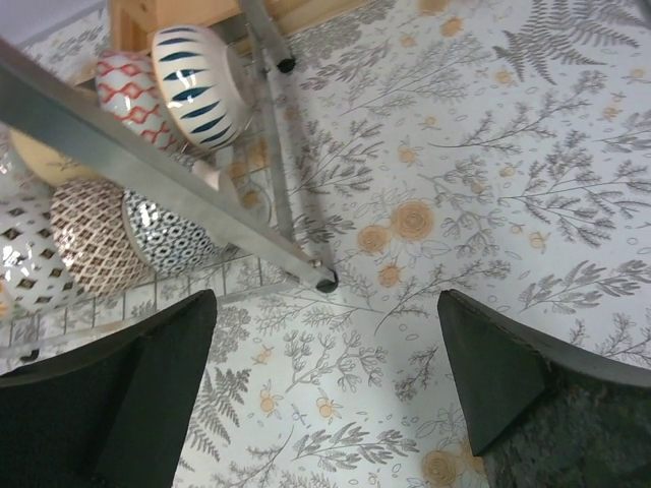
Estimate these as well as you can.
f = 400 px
**Question:** What is the distance between the spot at pixel (319,50) and the blue-striped bowl @ (204,85), measured point to point?
A: 10.5 centimeters
B: 17.8 centimeters
C: 30.3 centimeters
D: 6.2 centimeters
**Answer:** B

**Question:** How far is the blue-striped bowl @ (204,85) from where the picture was taken?
A: 14.4 centimeters
B: 9.6 centimeters
C: 21.5 centimeters
D: 32.3 centimeters
**Answer:** D

**Question:** How far away does the spot at pixel (319,50) sit from the point where this was shot?
A: 25.8 centimeters
B: 44.6 centimeters
**Answer:** B

